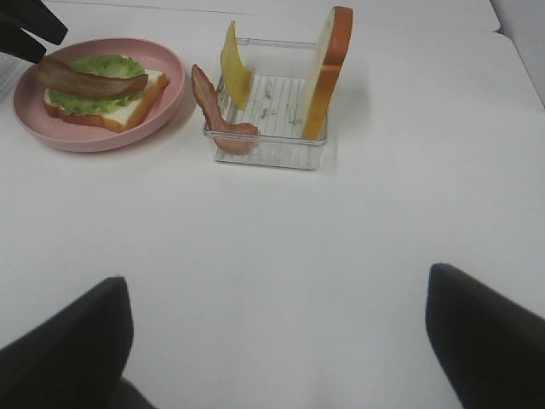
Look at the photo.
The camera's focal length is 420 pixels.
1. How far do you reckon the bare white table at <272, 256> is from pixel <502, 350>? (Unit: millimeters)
Approximately 323 mm.
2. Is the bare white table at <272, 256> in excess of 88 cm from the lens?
Nope.
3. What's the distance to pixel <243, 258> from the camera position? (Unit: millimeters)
Approximately 403 mm.
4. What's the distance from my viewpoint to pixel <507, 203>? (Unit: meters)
Approximately 0.449 m.
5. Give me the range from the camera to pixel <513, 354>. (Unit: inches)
Approximately 3.2 in.
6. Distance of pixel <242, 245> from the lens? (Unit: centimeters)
Approximately 41.2 cm.
